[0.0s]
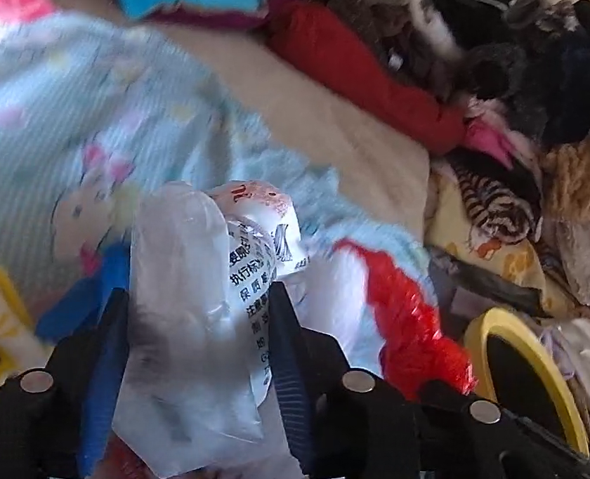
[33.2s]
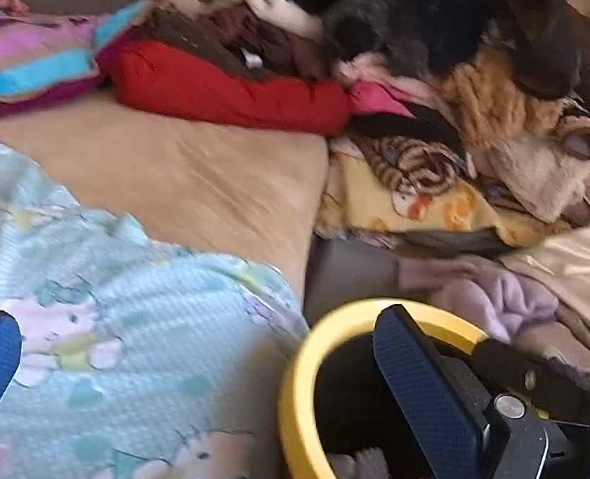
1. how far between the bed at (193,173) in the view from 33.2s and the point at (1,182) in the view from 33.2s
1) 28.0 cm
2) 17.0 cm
1) 28.0 cm
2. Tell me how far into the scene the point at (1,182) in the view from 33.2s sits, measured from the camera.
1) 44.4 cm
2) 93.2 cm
1) 44.4 cm
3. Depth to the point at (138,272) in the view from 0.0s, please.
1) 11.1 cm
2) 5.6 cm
1) 11.1 cm
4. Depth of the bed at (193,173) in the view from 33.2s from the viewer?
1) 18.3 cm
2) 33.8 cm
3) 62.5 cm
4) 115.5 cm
3) 62.5 cm
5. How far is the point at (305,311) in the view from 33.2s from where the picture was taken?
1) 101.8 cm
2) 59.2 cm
1) 101.8 cm
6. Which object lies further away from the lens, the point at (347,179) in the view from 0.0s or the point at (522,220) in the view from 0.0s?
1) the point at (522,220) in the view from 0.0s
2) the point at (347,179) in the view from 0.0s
1) the point at (522,220) in the view from 0.0s
